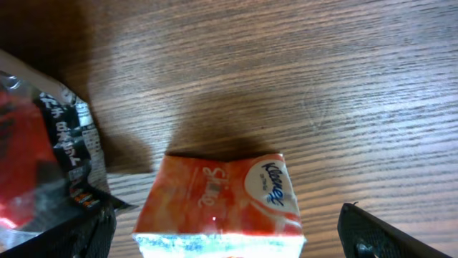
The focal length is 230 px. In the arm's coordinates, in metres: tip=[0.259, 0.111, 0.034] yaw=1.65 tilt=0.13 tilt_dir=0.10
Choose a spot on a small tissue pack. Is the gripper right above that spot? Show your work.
Small tissue pack: at (218, 197)
Spot straight below the gripper: (227, 145)
Gap right in the picture ≈ -0.004 m
Gap up in the picture ≈ -0.008 m
Picture right, in the arm's axes = (cos(yaw), sin(yaw)) = (cos(1.65), sin(1.65)) = (-0.079, 0.997)
Picture up, in the arm's axes = (-sin(yaw), cos(yaw)) = (-0.997, -0.079)
Move = gap right × picture right + gap up × picture up = -0.004 × (-0.079, 0.997) + (-0.008) × (-0.997, -0.079) = (0.008, -0.003) m
New position = tip + move = (0.259, 0.111) + (0.008, -0.003) = (0.267, 0.108) m
Distance to move = √(0.008² + (-0.003)²) = 0.009 m
Lined up (within 0.02 m)? 0.009 < 0.02, so yes
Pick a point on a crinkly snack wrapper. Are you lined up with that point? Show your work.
Crinkly snack wrapper: at (43, 158)
Spot straight below the gripper: (227, 145)
Gap right in the picture ≈ -0.085 m
Gap up in the picture ≈ 0.010 m (as if seen from straight overhead; perspective puts the point's pixel below the landing spot)
Picture right, in the arm's axes = (cos(yaw), sin(yaw)) = (cos(1.65), sin(1.65)) = (-0.079, 0.997)
Picture up, in the arm's axes = (-sin(yaw), cos(yaw)) = (-0.997, -0.079)
Move = gap right × picture right + gap up × picture up = -0.085 × (-0.079, 0.997) + 0.010 × (-0.997, -0.079) = (-0.003, -0.086) m
New position = tip + move = (0.259, 0.111) + (-0.003, -0.086) = (0.256, 0.025) m
Distance to move = √((-0.003)² + (-0.086)²) = 0.086 m
Lined up (within 0.02 m)? 0.086 ≥ 0.02, so no
